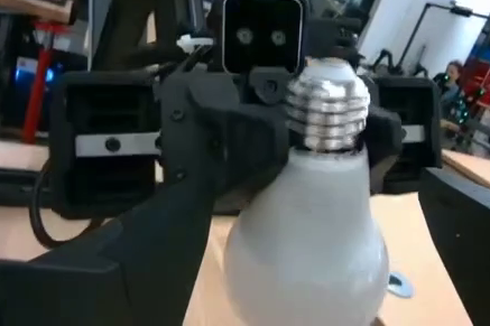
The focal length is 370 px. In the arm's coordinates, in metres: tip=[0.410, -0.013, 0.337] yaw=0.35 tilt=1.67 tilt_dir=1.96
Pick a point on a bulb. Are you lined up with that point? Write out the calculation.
Bulb: pixel (305, 236)
Where the gripper would land if lowered vertically: (326, 185)
Gap right in the image ≈ 0.001 m
Gap up in the image ≈ 0.000 m
Image right, in the arm's axes = (cos(yaw), sin(yaw)) = (cos(0.35), sin(0.35)) = (0.939, 0.343)
Image up, in the arm's axes = (-sin(yaw), cos(yaw)) = (-0.343, 0.939)
Move = gap right · image right + gap up · image up = 0.001 · (0.939, 0.343) + 0.000 · (-0.343, 0.939) = (0.001, 0.000) m
Target = tip + move = (0.410, -0.013) + (0.001, 0.000) = (0.411, -0.013) m
Length of the move = √(0.001² + 0.000²) = 0.001 m
Lined up (within 0.02 m)? 0.001 < 0.02, so yes
